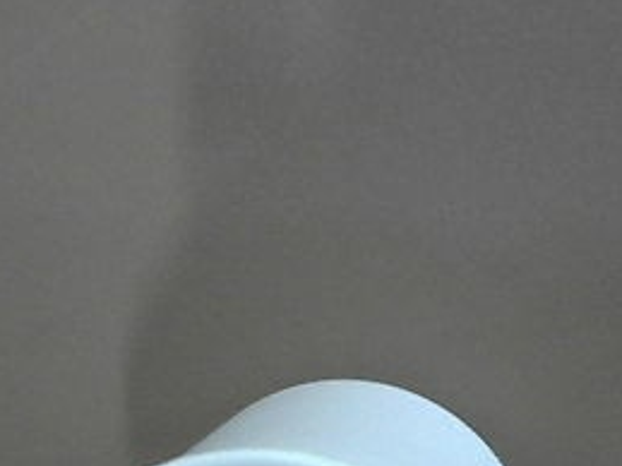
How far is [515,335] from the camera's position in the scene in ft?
0.855

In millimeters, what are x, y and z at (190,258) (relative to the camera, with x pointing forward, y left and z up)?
(276, 29, -6)

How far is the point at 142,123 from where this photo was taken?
0.906 ft

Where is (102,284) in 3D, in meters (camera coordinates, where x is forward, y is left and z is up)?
(0.281, 0.051, -0.012)

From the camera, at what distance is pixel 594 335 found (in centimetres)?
25.7

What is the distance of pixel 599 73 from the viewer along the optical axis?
25.3 cm

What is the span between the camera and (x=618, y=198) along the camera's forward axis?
0.832ft

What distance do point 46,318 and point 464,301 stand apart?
103 mm

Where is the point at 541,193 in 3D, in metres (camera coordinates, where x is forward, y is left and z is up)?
(0.257, -0.054, 0.009)

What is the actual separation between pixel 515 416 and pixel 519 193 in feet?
0.174

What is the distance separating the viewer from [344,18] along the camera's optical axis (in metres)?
0.264

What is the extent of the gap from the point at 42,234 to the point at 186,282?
1.51 inches

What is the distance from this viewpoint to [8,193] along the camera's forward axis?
28.4 cm

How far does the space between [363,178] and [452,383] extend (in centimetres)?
5.3

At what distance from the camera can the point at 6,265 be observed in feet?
0.938

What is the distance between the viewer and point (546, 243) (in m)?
0.258
